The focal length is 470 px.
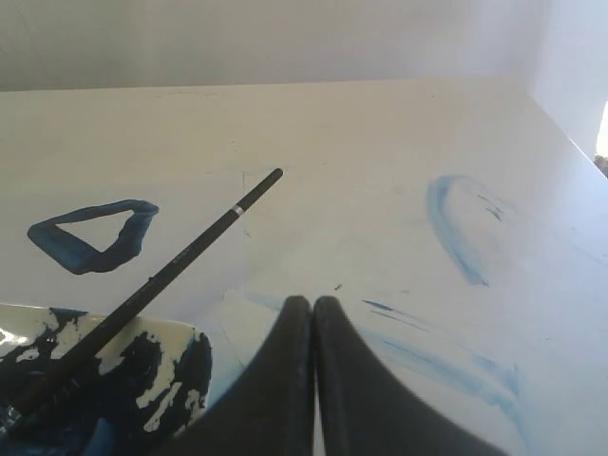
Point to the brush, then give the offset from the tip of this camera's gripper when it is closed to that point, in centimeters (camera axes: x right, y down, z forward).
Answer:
(161, 277), offset (-9.6, 1.3, 19.6)

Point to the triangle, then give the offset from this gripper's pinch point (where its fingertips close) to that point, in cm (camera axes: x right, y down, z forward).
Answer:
(93, 236), offset (-18.5, -0.9, 29.4)

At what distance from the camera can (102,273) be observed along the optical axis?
0.373 metres

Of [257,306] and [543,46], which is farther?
[543,46]

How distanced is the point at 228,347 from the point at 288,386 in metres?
0.242

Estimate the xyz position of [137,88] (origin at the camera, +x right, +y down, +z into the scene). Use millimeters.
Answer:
(-249, -179, 710)

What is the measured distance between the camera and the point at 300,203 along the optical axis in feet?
1.444

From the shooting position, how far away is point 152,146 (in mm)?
550

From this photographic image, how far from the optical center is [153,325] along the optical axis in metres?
0.300

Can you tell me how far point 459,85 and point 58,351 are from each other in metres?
0.577

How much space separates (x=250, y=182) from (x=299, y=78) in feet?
1.158

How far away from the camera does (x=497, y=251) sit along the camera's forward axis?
376mm

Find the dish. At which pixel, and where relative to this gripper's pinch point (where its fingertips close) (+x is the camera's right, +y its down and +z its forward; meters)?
[194, 335], offset (-0.067, 0.044, 0.164)

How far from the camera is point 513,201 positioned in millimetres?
429

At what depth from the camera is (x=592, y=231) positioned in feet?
1.282

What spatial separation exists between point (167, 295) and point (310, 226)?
0.133 metres

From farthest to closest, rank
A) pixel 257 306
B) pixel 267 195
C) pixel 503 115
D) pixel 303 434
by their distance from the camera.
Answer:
pixel 503 115 > pixel 267 195 > pixel 257 306 > pixel 303 434

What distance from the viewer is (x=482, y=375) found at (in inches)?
11.20

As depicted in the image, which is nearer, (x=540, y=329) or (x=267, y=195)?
(x=540, y=329)

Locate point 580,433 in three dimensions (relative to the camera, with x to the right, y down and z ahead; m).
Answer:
(0.149, 0.121, 0.253)
